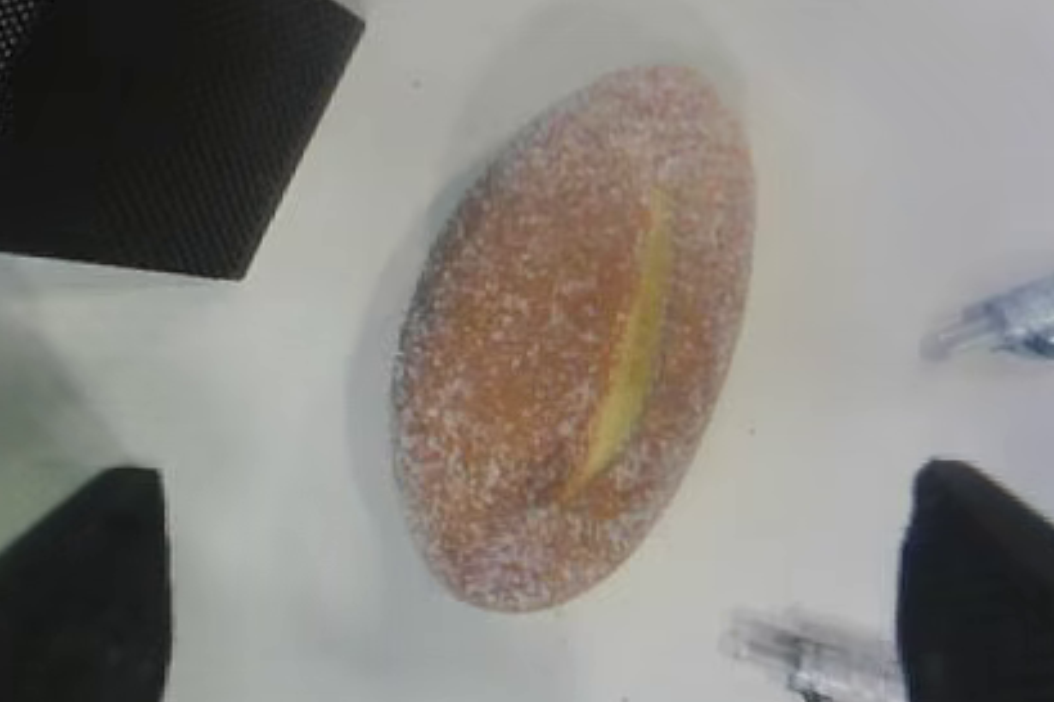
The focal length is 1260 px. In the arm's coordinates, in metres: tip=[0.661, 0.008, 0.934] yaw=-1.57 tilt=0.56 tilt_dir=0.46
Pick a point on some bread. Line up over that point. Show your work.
Bread: pixel (571, 343)
Where the gripper would land: (695, 470)
Gap right in the picture ≈ -0.019 m
Gap up in the picture ≈ 0.022 m
Picture right, in the arm's axes = (cos(yaw), sin(yaw)) = (cos(-1.57), sin(-1.57)) = (0.001, -1.000)
Picture up, in the arm's axes = (-sin(yaw), cos(yaw)) = (1.000, 0.001)
Move = gap right · picture right + gap up · picture up = -0.019 · (0.001, -1.000) + 0.022 · (1.000, 0.001) = (0.022, 0.019) m
Target = tip + move = (0.661, 0.008) + (0.022, 0.019) = (0.683, 0.027) m
Distance to move = √(0.022² + 0.019²) = 0.029 m
Lined up before moving (within 0.02 m)? 0.029 ≥ 0.02, so no
